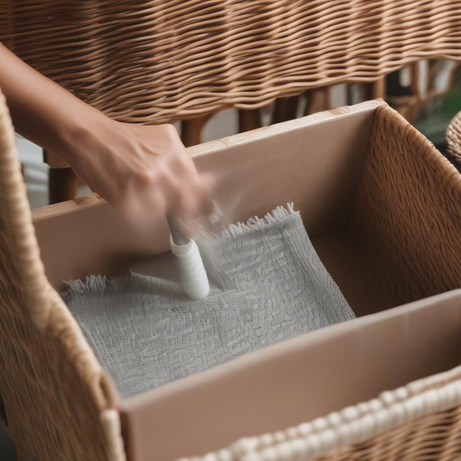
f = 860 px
The distance between the camera and the gray woven cloth comes out to 100 cm.
